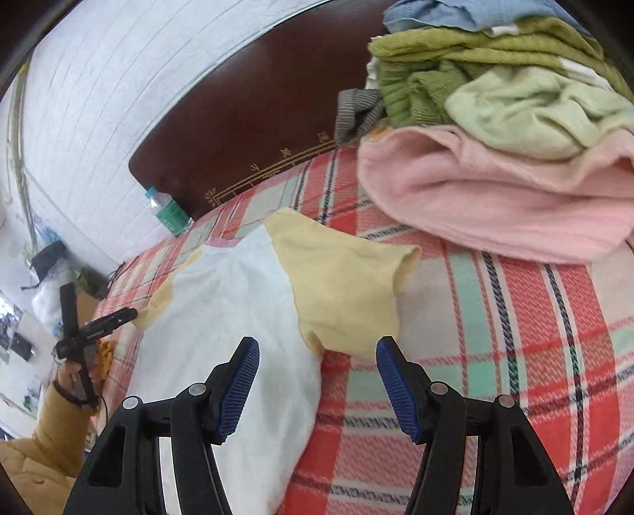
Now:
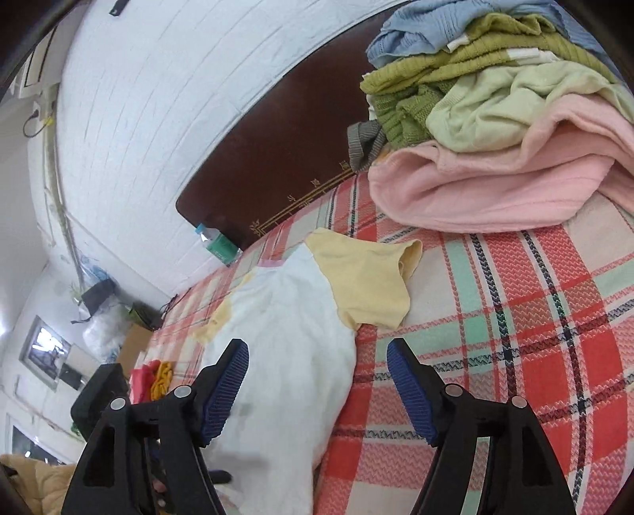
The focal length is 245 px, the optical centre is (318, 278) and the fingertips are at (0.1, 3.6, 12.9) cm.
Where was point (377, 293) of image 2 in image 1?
[354, 306]
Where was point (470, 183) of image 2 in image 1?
[491, 188]
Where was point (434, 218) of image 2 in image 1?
[443, 222]
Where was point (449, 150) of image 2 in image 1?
[479, 142]
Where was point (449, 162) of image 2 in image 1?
[479, 156]
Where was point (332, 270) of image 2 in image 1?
[295, 264]
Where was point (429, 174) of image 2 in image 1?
[441, 164]
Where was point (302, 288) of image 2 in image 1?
[256, 282]
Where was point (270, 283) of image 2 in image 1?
[218, 267]
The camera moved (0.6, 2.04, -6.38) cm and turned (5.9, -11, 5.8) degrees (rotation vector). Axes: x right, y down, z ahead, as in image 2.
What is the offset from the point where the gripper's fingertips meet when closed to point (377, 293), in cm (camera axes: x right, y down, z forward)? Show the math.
Match in image 1: (354, 306)
Lens distortion: small
Corrected for the turn = (354, 306) rotated by (-5.9, 11, -5.8) degrees = (409, 328)
Shift in y = 328 - 293 = 35 px
Pixels from centre = 328 - 278 = 50 px
Depth = (focal length × move down - pixels from centre × move ahead) / shift = (245 × 2.04 - 50 × (-6.38)) / 35 = (499.8 - (-319)) / 35 = 818.8 / 35 = 23.4 cm
Right of the camera ≈ 5.8 cm
Down from the camera ≈ 1.4 cm
Offset = (right, down, depth) - fingertips = (5.8, 1.4, 23.4) - (0.1, 3.6, 12.9) = (5.7, -2.2, 10.5) cm
Between the fingers? no
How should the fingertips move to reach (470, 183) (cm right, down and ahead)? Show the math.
Match in image 1: (491, 188)
Lens distortion: too large to triangulate
Estimated depth ≈ 18.3 cm
Right of the camera ≈ 14.2 cm
Down from the camera ≈ -8.9 cm
Offset = (right, down, depth) - fingertips = (14.2, -8.9, 18.3) - (0.1, 3.6, 12.9) = (14.1, -12.5, 5.4) cm
Between the fingers? no
